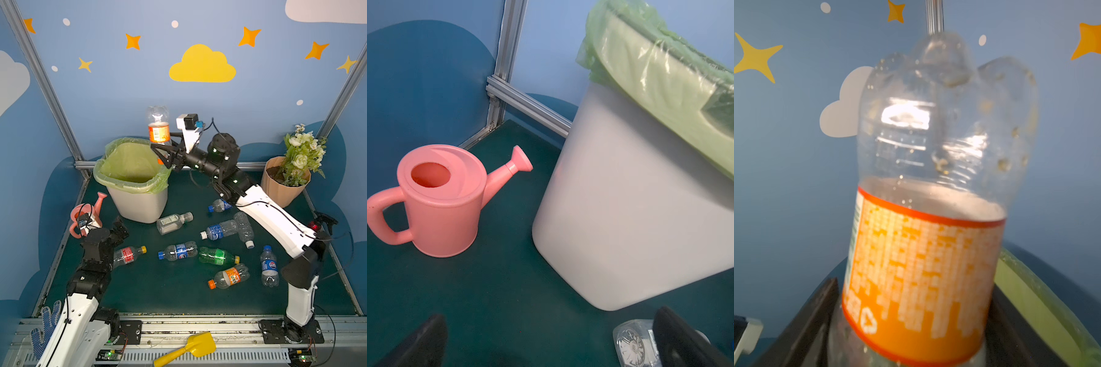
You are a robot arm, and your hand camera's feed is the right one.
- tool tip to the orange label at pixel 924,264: 0.045 m
